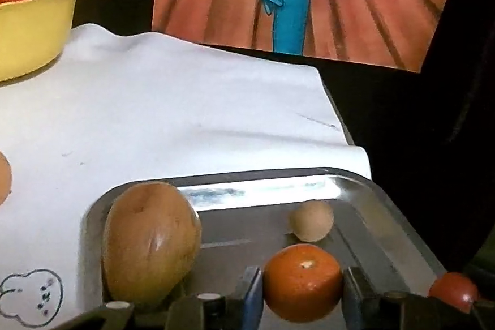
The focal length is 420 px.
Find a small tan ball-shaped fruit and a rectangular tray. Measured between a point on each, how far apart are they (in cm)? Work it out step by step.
Small tan ball-shaped fruit: pixel (312, 219), depth ≈ 26.0 cm
Rectangular tray: pixel (242, 209), depth ≈ 28.2 cm
Difference in the image plane ≈ 4.7 cm
Depth difference = 28.2 - 26.0 = 2.2 cm
Total distance = √(difference in the image plane² + depth difference²) = √(4.7² + 2.2²) = 5.2 cm
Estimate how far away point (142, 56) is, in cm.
46.3
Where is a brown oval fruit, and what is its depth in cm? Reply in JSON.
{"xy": [151, 232], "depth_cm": 19.2}
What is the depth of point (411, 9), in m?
0.82
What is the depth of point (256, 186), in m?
0.29
